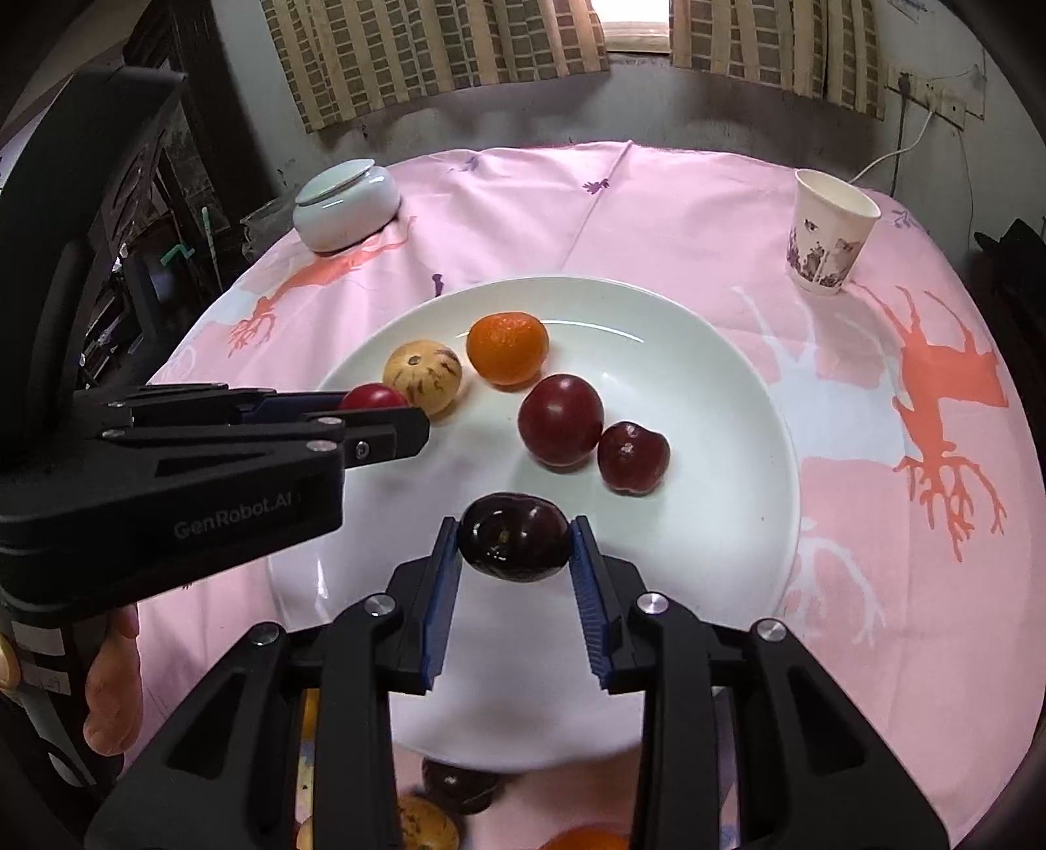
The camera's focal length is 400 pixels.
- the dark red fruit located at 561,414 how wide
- Best guess: 39 millimetres.
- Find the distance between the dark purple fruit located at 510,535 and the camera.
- Around 104 millimetres.
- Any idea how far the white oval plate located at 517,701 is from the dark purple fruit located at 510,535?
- Somewhere around 85 millimetres.
